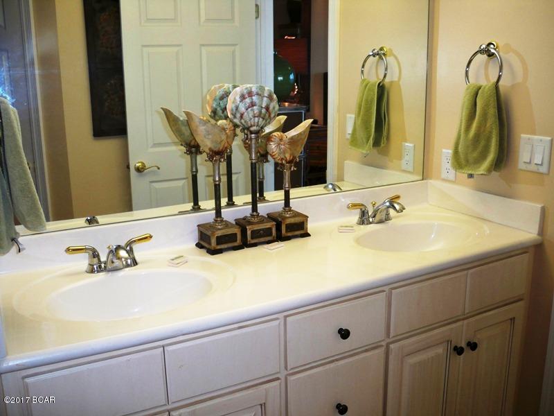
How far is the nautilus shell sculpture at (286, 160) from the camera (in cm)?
185.3
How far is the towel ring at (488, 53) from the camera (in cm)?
190.4
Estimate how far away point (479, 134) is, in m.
1.89
